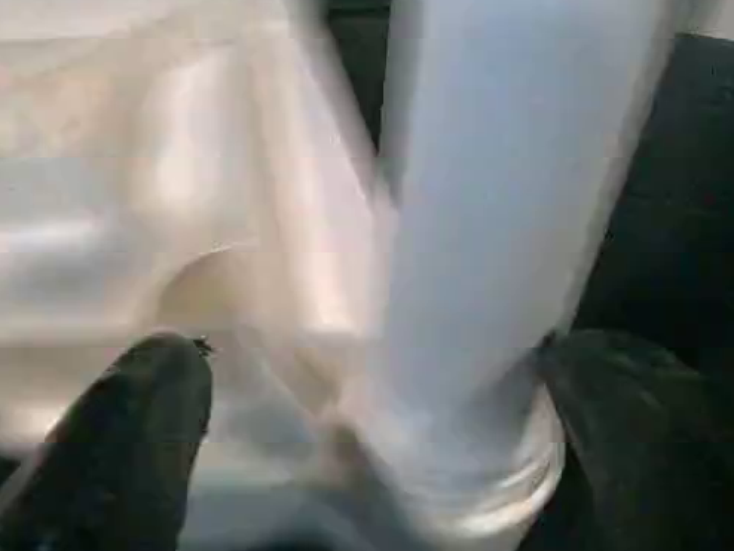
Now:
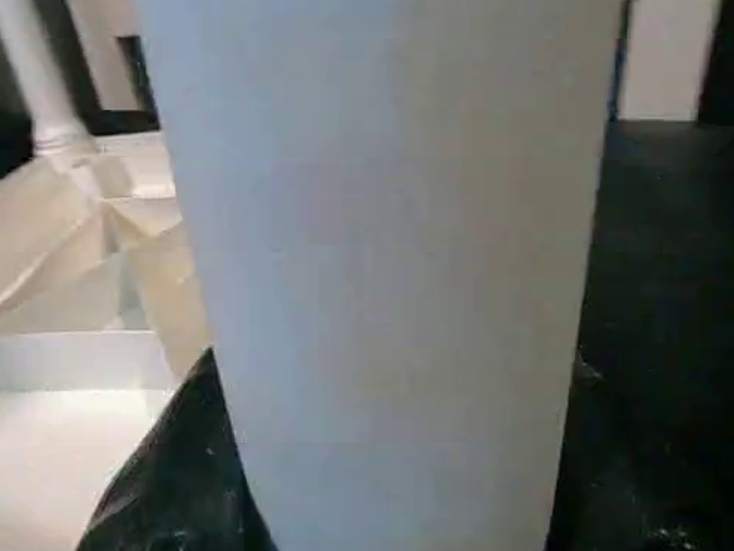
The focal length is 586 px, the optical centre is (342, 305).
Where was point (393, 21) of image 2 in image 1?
out of view
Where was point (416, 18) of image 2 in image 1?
out of view
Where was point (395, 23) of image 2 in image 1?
out of view
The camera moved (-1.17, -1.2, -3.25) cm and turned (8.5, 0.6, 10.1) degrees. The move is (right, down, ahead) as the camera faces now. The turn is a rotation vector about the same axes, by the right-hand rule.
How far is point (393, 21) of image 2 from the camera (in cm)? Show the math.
Match in image 1: out of view, so can't triangulate
Depth ≈ 4.3 cm
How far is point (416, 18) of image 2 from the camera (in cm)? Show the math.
Match in image 1: out of view, so can't triangulate
Depth ≈ 4.3 cm
